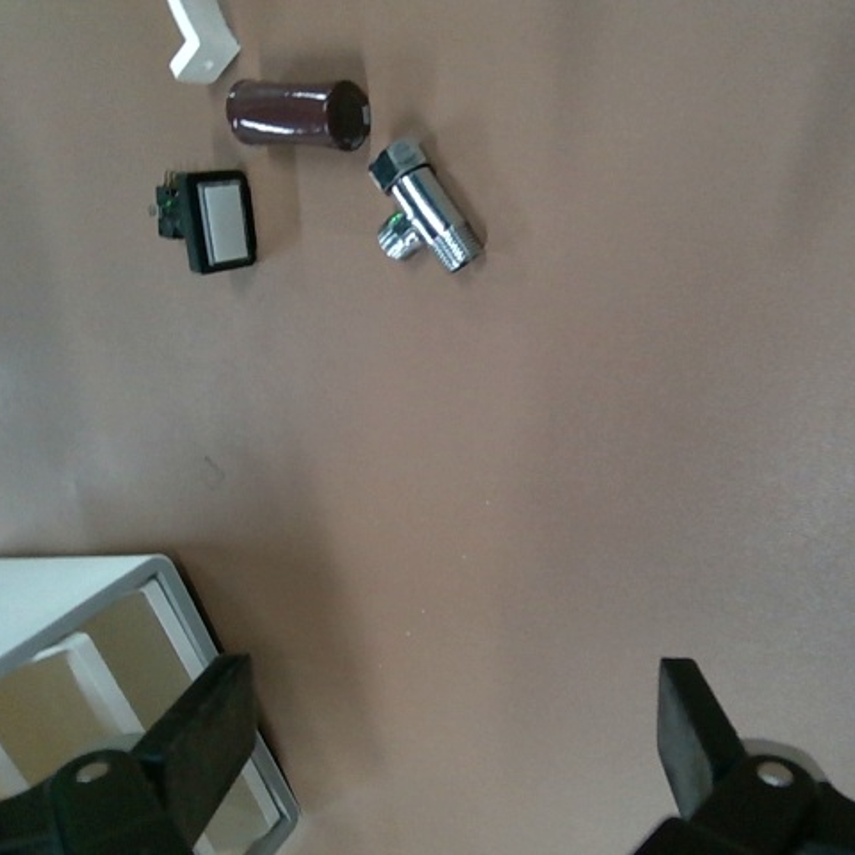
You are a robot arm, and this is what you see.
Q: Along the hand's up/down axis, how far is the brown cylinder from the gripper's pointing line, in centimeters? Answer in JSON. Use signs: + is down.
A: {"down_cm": -19.2}
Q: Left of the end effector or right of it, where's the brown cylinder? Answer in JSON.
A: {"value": "left"}
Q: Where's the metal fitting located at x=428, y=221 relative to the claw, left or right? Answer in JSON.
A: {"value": "left"}
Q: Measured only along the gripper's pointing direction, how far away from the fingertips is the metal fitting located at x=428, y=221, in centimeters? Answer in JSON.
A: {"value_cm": 14.6}
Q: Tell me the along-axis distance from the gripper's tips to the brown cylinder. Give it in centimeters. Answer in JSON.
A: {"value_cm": 15.9}
